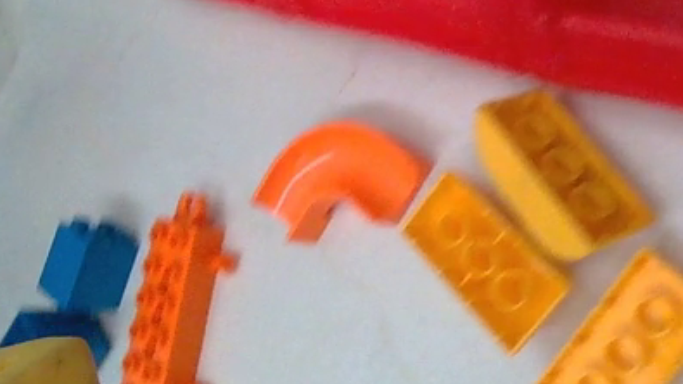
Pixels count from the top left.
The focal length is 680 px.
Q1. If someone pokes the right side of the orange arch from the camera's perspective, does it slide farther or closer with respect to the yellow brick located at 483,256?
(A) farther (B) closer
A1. A

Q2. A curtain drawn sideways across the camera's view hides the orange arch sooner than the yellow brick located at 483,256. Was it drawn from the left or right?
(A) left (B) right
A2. A

